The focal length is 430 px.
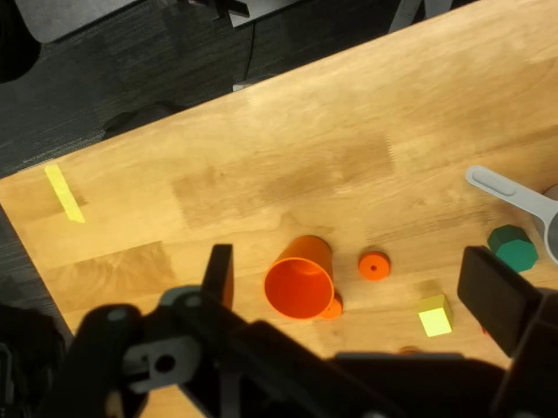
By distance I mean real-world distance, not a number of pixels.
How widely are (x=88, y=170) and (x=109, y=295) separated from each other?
19.3 cm

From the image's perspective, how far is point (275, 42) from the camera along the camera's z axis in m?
1.165

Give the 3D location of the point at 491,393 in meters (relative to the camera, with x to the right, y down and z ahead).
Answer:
(0.042, 0.037, 0.086)

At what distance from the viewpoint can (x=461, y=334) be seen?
52.5cm

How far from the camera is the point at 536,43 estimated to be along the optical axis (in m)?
0.404

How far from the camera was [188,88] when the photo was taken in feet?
4.136

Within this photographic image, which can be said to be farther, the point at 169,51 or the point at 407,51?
the point at 169,51

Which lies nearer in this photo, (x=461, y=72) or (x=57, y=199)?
(x=461, y=72)

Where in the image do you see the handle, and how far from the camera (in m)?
(512, 192), 0.401 m

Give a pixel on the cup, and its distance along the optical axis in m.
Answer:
(308, 255), 0.452 m

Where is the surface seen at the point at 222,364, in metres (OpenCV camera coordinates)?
(-0.013, 0.035, 0.094)

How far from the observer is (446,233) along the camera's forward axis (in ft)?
1.593

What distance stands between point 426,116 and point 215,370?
40.7 cm

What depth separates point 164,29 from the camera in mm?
1216

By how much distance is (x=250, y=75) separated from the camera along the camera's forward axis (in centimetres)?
120.8

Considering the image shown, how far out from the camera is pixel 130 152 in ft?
1.760

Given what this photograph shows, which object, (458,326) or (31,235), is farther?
(31,235)

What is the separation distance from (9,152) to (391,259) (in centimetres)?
147.6

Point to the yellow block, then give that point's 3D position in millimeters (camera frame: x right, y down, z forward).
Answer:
(435,316), at (178, 123, 492)

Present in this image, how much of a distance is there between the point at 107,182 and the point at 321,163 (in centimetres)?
28.4
